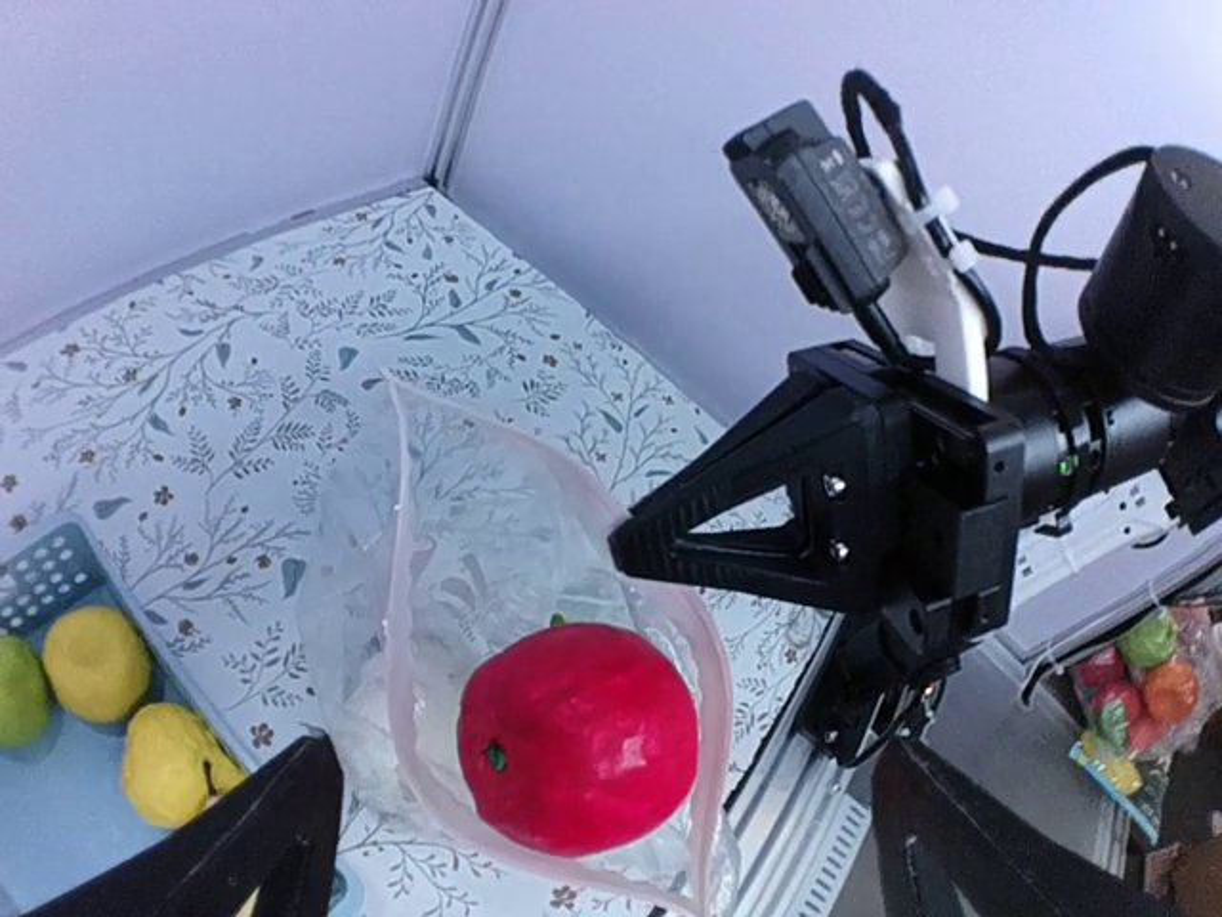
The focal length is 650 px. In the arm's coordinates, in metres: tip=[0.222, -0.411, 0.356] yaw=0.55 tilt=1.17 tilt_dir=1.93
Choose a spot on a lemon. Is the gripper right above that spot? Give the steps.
Lemon: at (96, 654)
Spot straight below the gripper: (460, 831)
Gap right in the picture ≈ -0.196 m
Gap up in the picture ≈ 0.072 m
Picture right, in the arm's axes = (cos(yaw), sin(yaw)) = (cos(0.55), sin(0.55)) = (0.853, 0.523)
Picture up, in the arm's axes = (-sin(yaw), cos(yaw)) = (-0.523, 0.853)
Move = gap right * picture right + gap up * picture up = -0.196 * (0.853, 0.523) + 0.072 * (-0.523, 0.853) = (-0.205, -0.041) m
Target = tip + move = (0.222, -0.411) + (-0.205, -0.041) = (0.017, -0.452) m
Length of the move = sqrt((-0.205)^2 + (-0.041)^2) = 0.209 m
Lined up (within 0.02 m)? 0.209 >= 0.02, so no
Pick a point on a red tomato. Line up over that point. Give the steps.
Red tomato: at (579, 726)
Spot straight below the gripper: (460, 831)
Gap right in the picture ≈ 0.021 m
Gap up in the picture ≈ 0.027 m
Picture right, in the arm's axes = (cos(yaw), sin(yaw)) = (cos(0.55), sin(0.55)) = (0.853, 0.523)
Picture up, in the arm's axes = (-sin(yaw), cos(yaw)) = (-0.523, 0.853)
Move = gap right * picture right + gap up * picture up = 0.021 * (0.853, 0.523) + 0.027 * (-0.523, 0.853) = (0.004, 0.034) m
Target = tip + move = (0.222, -0.411) + (0.004, 0.034) = (0.226, -0.377) m
Length of the move = sqrt(0.004^2 + 0.034^2) = 0.034 m
Lined up to begin with (within 0.02 m)? 0.034 >= 0.02, so no
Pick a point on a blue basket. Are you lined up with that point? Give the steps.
Blue basket: at (58, 581)
Spot straight below the gripper: (460, 831)
Gap right in the picture ≈ -0.251 m
Gap up in the picture ≈ 0.116 m
Picture right, in the arm's axes = (cos(yaw), sin(yaw)) = (cos(0.55), sin(0.55)) = (0.853, 0.523)
Picture up, in the arm's axes = (-sin(yaw), cos(yaw)) = (-0.523, 0.853)
Move = gap right * picture right + gap up * picture up = -0.251 * (0.853, 0.523) + 0.116 * (-0.523, 0.853) = (-0.275, -0.032) m
Target = tip + move = (0.222, -0.411) + (-0.275, -0.032) = (-0.053, -0.443) m
Length of the move = sqrt((-0.275)^2 + (-0.032)^2) = 0.277 m
Lined up (within 0.02 m)? 0.277 >= 0.02, so no
